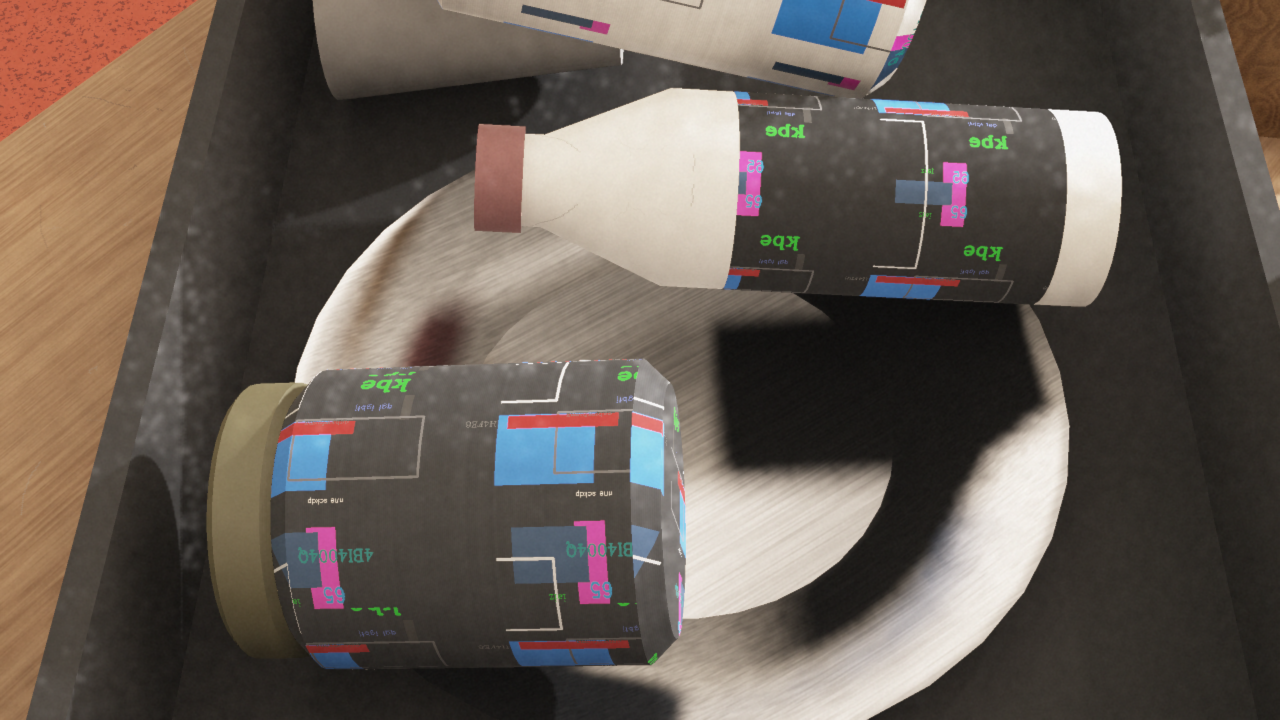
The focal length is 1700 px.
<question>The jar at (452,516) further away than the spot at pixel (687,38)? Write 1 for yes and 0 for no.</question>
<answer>0</answer>
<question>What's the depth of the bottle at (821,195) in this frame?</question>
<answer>45.6 cm</answer>
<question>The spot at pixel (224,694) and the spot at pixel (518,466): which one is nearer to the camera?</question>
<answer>the spot at pixel (518,466)</answer>
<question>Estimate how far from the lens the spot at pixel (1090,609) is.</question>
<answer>46.1 cm</answer>
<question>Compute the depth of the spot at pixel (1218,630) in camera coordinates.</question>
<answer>45.7 cm</answer>
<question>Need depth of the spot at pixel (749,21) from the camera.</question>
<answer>46.7 cm</answer>
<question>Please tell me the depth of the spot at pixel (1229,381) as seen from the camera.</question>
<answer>46.7 cm</answer>
